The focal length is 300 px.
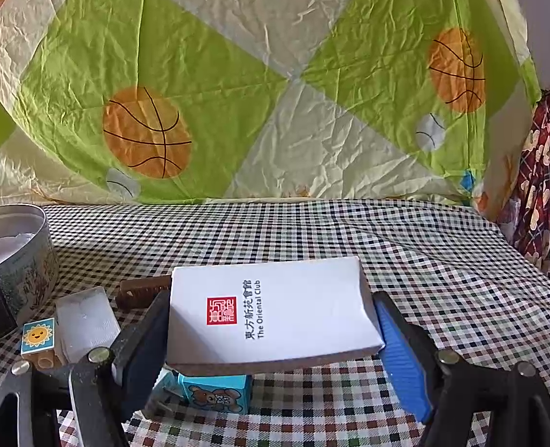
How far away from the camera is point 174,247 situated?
1.210ft

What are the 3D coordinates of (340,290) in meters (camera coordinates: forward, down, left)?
(0.107, 0.025, -0.024)

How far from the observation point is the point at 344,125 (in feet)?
1.499

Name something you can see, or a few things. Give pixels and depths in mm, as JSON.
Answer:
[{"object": "turquoise bear-printed block", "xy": [216, 393], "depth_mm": 155}, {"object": "sun-printed cube", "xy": [37, 338], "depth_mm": 160}, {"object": "tin", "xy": [22, 274], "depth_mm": 206}, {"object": "white box", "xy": [274, 313], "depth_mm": 102}]

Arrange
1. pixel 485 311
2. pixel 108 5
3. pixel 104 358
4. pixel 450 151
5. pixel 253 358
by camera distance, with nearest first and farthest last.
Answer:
pixel 104 358, pixel 253 358, pixel 485 311, pixel 108 5, pixel 450 151

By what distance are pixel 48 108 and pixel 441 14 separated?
28.50 inches

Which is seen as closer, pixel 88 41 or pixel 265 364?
pixel 265 364

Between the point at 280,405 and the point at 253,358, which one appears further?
the point at 280,405

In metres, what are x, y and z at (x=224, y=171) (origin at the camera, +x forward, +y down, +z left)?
(0.484, -0.086, 0.083)

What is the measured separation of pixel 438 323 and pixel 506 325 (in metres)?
0.082

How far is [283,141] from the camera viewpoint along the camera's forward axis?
0.467 metres

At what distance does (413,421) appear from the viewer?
149mm

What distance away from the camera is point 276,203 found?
1.673ft

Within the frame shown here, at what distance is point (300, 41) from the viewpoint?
0.395 m

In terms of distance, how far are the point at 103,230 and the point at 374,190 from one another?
454 mm

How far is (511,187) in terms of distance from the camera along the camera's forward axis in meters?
0.519

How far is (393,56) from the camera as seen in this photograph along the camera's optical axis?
1.339 ft

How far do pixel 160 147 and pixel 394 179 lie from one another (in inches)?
15.72
